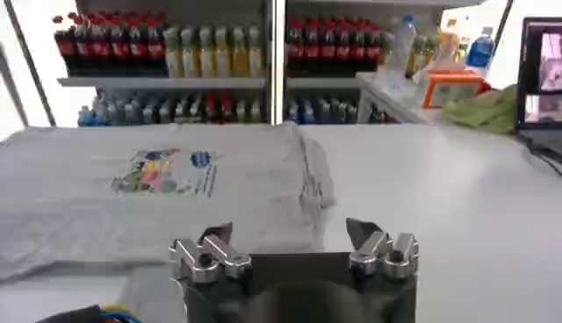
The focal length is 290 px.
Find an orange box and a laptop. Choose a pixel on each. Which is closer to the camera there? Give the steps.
Orange box: at (443, 85), depth ~ 77.7 cm
Laptop: at (539, 84), depth ~ 63.2 cm
Comparison: 63.2 < 77.7
Closer to the camera: laptop
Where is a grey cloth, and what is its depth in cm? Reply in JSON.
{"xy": [75, 221], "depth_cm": 35.5}
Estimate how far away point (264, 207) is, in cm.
39.2
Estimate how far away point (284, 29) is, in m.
1.13
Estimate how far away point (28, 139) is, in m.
0.55
